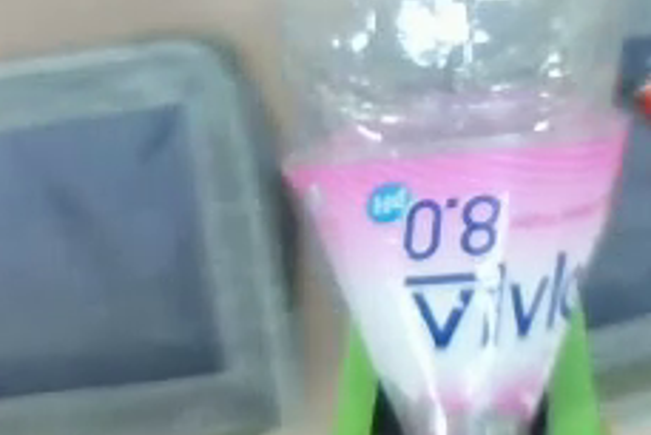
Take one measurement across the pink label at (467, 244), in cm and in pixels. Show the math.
Actual size ≈ 3.0 cm
Edges: (456, 147), (488, 407)
Size in pixels = √((488 - 456)² + (407 - 147)²) = 262 px
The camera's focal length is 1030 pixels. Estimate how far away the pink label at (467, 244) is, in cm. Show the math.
Distance = focal length · actual size / size in pixels = 1030 · 3.0 / 262 = 11.8 cm
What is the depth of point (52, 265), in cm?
55.4
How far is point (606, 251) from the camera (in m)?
0.561
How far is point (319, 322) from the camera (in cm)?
56.6
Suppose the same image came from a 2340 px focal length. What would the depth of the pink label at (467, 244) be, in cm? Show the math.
Distance = focal length · actual size / size in pixels = 2340 · 3.0 / 262 = 26.8 cm
